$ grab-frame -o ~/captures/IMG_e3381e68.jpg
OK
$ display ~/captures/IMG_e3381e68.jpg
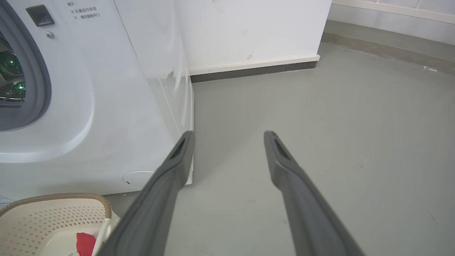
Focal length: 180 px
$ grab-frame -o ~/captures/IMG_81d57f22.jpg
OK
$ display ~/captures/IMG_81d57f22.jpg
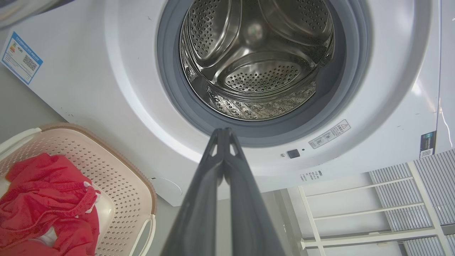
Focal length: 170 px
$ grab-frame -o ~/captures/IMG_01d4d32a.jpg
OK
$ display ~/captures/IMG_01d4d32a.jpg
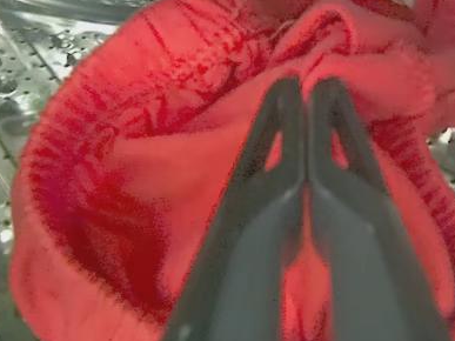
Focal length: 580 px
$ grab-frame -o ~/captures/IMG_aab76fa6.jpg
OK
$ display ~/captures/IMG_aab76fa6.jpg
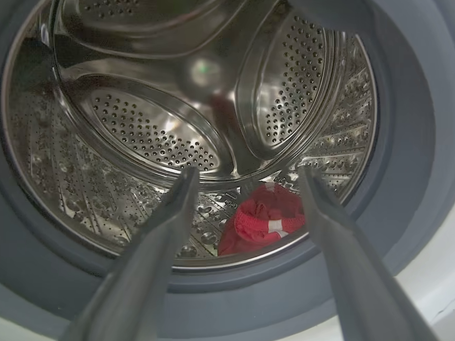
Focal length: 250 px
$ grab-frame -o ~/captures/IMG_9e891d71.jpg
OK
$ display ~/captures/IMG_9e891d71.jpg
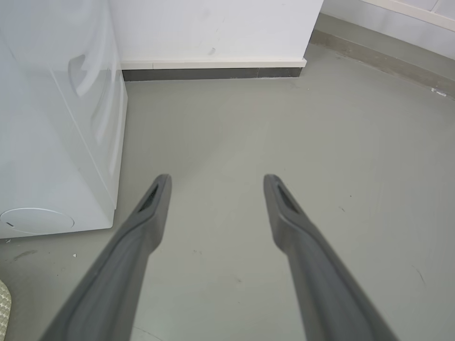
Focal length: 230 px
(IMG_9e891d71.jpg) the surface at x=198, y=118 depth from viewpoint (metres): 0.763
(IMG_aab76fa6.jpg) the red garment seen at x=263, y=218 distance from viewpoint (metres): 0.397
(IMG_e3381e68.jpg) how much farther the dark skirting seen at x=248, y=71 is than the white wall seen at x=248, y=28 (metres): 0.153
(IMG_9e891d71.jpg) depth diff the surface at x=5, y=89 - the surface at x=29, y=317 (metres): -0.175
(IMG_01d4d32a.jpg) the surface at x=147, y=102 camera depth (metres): 0.140
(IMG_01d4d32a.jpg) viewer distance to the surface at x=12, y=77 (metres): 0.309
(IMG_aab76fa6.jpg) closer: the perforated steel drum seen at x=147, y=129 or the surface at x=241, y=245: surface at x=241, y=245
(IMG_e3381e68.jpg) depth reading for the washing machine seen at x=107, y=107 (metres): 0.290
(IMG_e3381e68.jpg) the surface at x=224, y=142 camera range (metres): 0.671
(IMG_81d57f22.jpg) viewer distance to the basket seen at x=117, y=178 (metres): 0.434
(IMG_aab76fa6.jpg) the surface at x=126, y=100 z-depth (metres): 0.504
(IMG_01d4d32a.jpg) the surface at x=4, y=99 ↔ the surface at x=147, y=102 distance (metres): 0.185
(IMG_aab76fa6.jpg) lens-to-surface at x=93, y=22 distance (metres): 0.414
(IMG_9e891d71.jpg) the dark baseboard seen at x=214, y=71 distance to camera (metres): 0.884
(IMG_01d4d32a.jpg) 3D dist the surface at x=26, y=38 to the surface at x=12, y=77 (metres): 0.029
